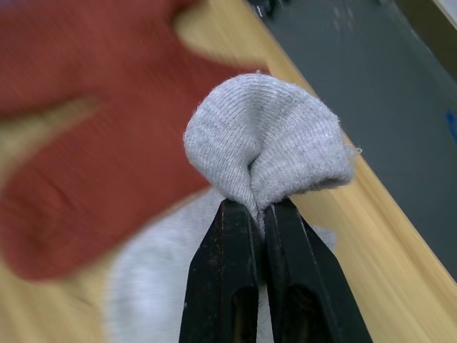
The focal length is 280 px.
Prompt: Leave the leftmost of the two items and take the other. Which one gets taken, the light grey sock located at (265, 141) or the red sock located at (118, 169)?
Response: The light grey sock

Prompt: Spin the picture half a turn in its own plane. Which side of the light grey sock located at (265, 141) is the red sock located at (118, 169) on then, left or right?
Response: Right

Prompt: To make 'the red sock located at (118, 169) is ___ the camera than the light grey sock located at (265, 141)' false, which would you put in the blank, closer to or farther from?
Response: Closer to

Prompt: Would it be correct to say the light grey sock located at (265, 141) sits farther from the lens than the red sock located at (118, 169)?
Response: No

